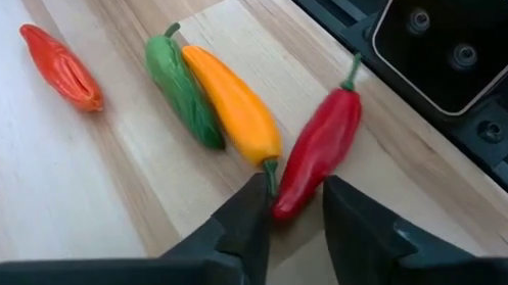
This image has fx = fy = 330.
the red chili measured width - 18 mm
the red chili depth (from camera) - 110 mm
